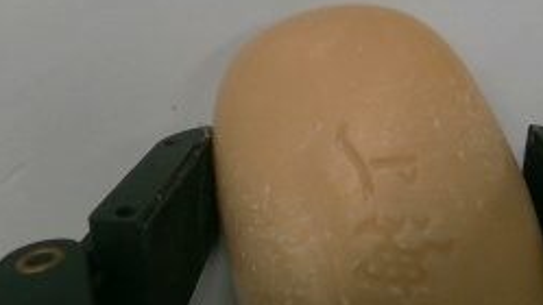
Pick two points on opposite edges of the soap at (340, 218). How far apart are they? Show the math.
Actual size ≈ 4.8 cm
Endpoints: (228, 241), (523, 182)
Apparent size = √((523 − 228)² + (241 − 182)²) = 301 px
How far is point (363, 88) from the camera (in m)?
0.087
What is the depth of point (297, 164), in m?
0.072
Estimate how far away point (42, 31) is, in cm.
11.7
